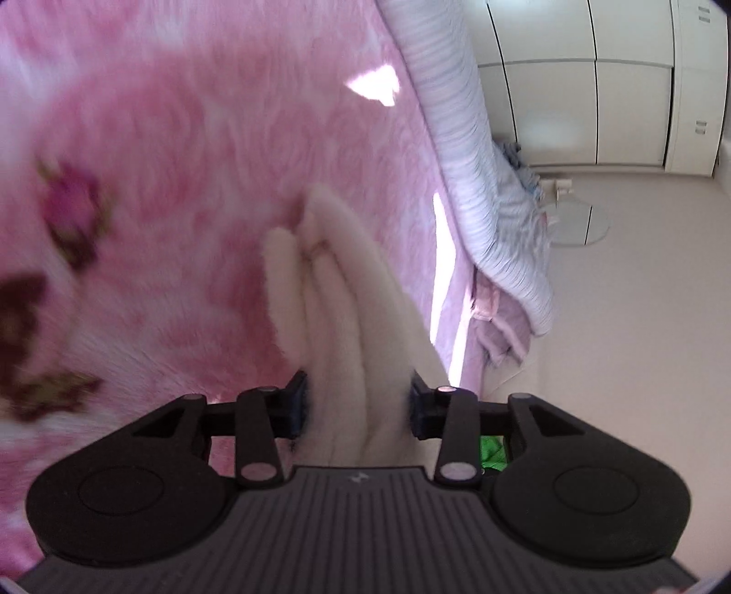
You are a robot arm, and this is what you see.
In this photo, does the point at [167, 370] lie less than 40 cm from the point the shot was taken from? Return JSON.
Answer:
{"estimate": true}
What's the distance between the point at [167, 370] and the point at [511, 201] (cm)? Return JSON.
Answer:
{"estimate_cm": 131.0}
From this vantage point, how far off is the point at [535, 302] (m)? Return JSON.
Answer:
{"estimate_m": 1.148}
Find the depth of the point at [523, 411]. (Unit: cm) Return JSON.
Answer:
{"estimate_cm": 8.2}
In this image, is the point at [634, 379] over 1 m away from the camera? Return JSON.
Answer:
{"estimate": true}
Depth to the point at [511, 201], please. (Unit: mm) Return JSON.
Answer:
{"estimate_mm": 1195}
